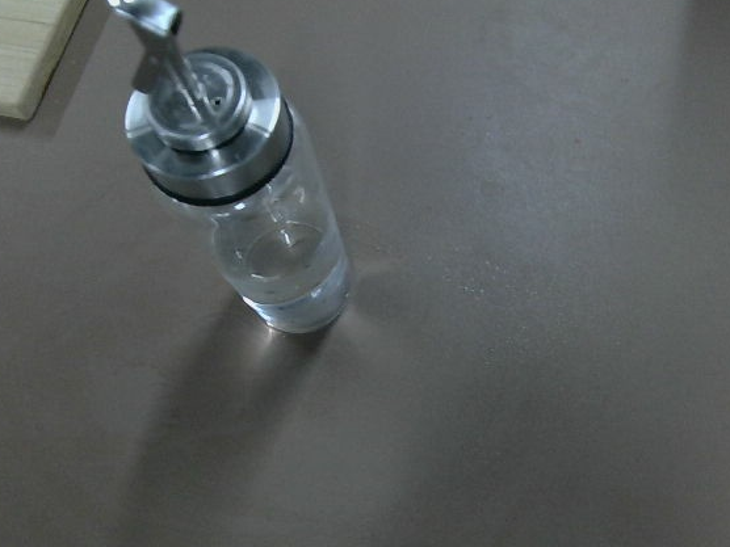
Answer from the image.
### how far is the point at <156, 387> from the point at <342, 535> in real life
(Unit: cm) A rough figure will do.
13 centimeters

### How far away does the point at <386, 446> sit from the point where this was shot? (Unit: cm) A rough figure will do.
32 centimeters

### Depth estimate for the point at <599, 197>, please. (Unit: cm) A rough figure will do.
35 centimeters

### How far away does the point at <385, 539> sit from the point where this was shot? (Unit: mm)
301 millimeters

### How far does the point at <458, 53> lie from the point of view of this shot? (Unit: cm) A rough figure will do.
39 centimeters

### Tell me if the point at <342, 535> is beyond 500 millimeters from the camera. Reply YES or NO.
NO

